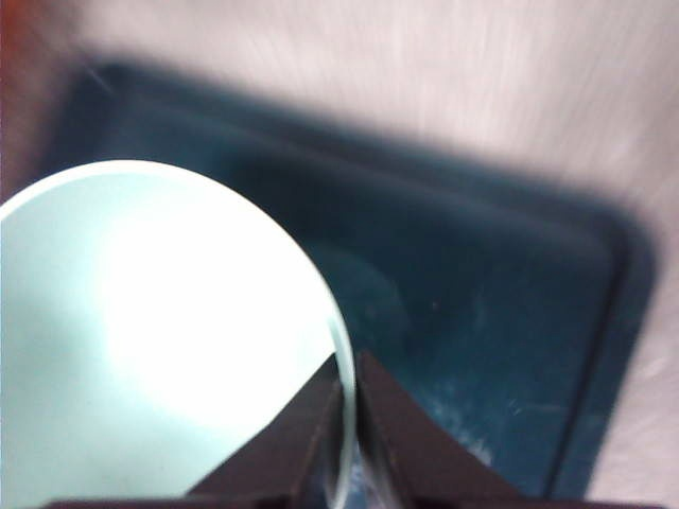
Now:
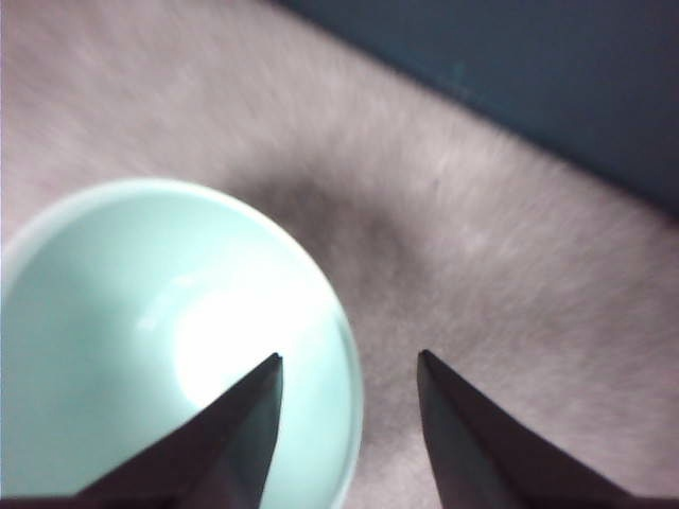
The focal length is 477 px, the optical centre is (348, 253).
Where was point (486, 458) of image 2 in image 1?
on the gripper
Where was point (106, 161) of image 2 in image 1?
out of view
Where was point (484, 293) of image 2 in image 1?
out of view
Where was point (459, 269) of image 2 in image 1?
out of view
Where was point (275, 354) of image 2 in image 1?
on the gripper
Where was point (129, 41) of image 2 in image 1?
out of view
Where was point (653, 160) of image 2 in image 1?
out of view
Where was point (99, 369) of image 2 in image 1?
out of view
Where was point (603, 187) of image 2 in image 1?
out of view
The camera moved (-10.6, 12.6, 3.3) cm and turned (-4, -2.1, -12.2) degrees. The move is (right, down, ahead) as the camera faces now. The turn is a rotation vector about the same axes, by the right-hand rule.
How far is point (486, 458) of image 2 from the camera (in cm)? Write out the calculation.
Match in image 1: it moves with the camera, so can't triangulate
Estimated depth ≈ 7.5 cm
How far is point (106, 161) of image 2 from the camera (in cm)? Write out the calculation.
Match in image 1: out of view, so can't triangulate
Estimated depth ≈ 20.2 cm
